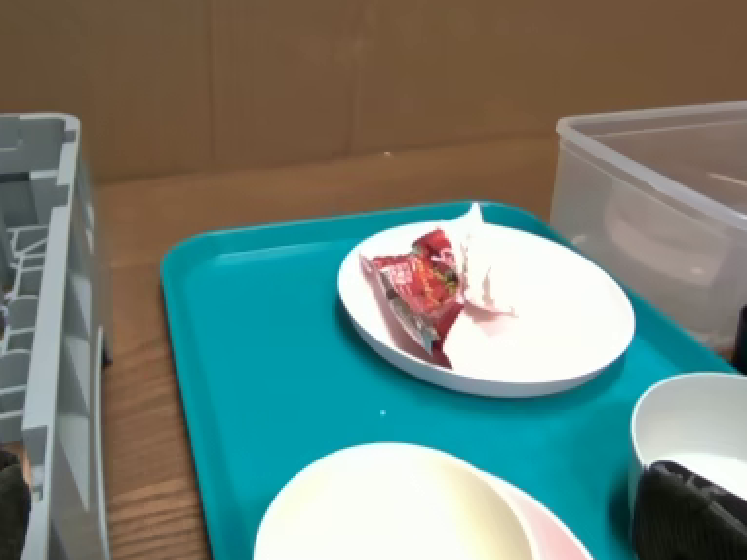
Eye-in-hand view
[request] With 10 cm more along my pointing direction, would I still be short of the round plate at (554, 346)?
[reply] yes
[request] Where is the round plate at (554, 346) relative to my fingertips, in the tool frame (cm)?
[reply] right 13.4 cm, then down 14.2 cm, then forward 25.2 cm
